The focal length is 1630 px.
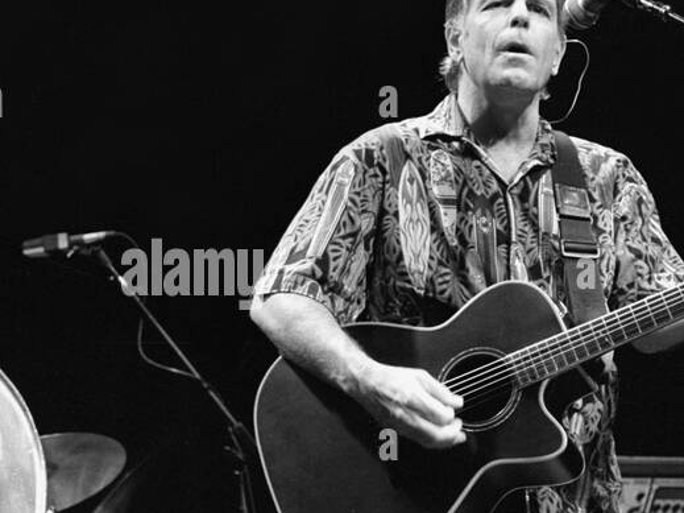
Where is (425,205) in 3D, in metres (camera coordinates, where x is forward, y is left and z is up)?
(3.16, -0.16, 0.10)

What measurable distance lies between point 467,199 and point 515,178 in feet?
0.36

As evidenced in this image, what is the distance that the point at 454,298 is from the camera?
122 inches

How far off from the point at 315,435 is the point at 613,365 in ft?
1.92

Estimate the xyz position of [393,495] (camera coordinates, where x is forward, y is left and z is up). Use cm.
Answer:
(299, -9, -44)

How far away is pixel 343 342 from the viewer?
303 cm

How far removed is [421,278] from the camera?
10.2ft

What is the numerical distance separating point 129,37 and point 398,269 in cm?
71

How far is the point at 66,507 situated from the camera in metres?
2.93

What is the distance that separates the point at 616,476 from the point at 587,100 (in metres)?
0.83

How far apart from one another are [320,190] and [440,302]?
12.6 inches

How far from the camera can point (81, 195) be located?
3.19 meters

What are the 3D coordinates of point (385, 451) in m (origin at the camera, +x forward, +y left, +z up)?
(3.01, -0.08, -0.36)

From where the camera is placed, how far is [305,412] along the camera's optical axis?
3.06 meters

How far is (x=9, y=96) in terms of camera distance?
3.18 metres

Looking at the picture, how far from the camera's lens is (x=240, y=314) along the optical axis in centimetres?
327

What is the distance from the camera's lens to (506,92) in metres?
3.25

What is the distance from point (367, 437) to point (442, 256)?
377 mm
